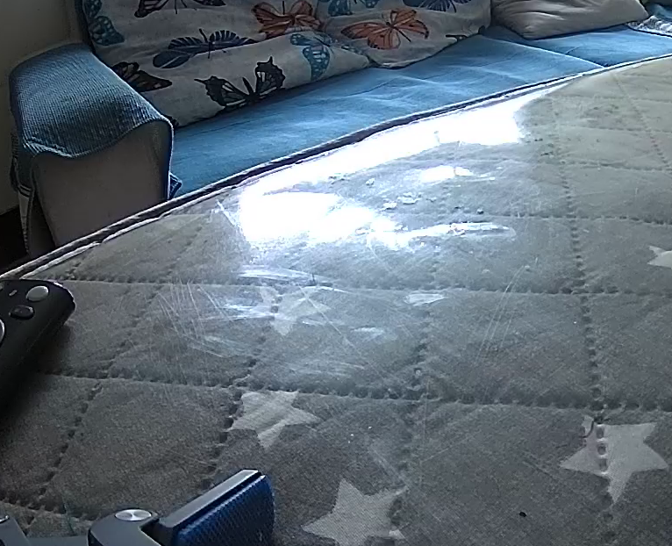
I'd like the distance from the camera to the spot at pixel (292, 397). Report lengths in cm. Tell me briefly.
The spot at pixel (292, 397) has a depth from the camera of 20.6 cm.
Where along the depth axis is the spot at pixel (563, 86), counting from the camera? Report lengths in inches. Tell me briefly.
Looking through the camera, the spot at pixel (563, 86) is about 16.3 in away.
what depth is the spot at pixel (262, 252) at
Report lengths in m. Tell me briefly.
From the viewpoint of this photo, the spot at pixel (262, 252) is 0.281 m away.
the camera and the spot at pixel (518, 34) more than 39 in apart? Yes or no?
yes
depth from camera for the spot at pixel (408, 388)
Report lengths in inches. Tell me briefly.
The spot at pixel (408, 388) lies at roughly 8.0 in from the camera.
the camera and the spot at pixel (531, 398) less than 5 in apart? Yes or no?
no
